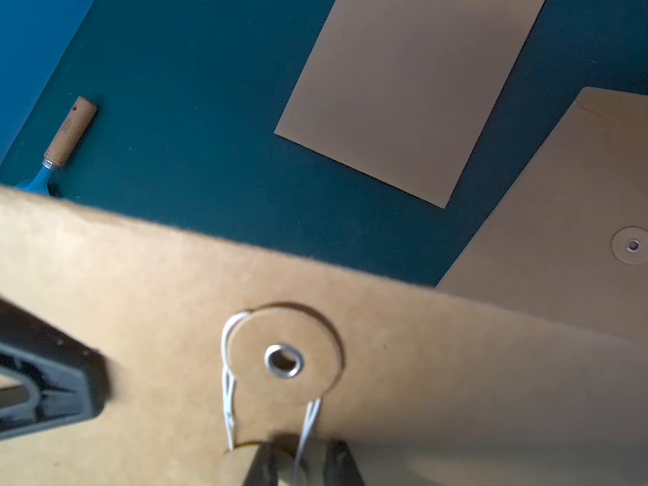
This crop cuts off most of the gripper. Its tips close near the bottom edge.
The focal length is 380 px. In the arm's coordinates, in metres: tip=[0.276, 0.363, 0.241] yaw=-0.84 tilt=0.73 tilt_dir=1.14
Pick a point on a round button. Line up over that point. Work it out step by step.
Round button: pixel (284, 359)
Where the gripper would land: (296, 468)
Gap right in the image ≈ 0.003 m
Gap up in the image ≈ 0.026 m
Image right, in the arm's axes = (cos(yaw), sin(yaw)) = (cos(-0.84), sin(-0.84)) = (0.667, -0.745)
Image up, in the arm's axes = (-sin(yaw), cos(yaw)) = (0.745, 0.667)
Move = gap right × image right + gap up × image up = 0.003 × (0.667, -0.745) + 0.026 × (0.745, 0.667) = (0.021, 0.015) m
Target = tip + move = (0.276, 0.363) + (0.021, 0.015) = (0.297, 0.378) m
Distance to move = √(0.021² + 0.015²) = 0.026 m
Lined up to begin with (within 0.02 m)? 0.026 ≥ 0.02, so no
